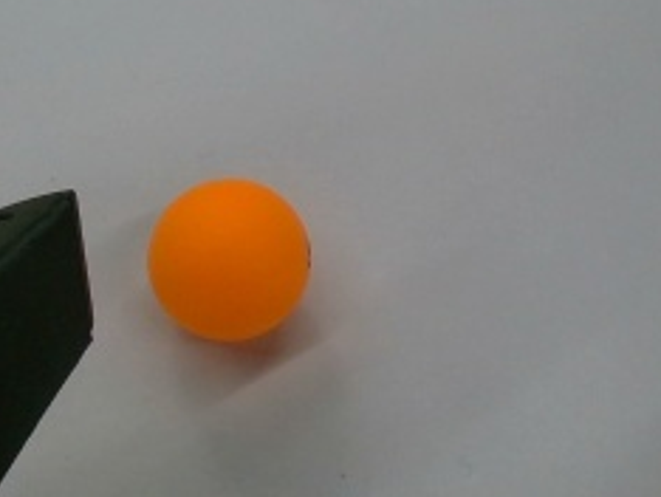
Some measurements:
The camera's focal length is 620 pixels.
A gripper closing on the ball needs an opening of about 0.039 m.
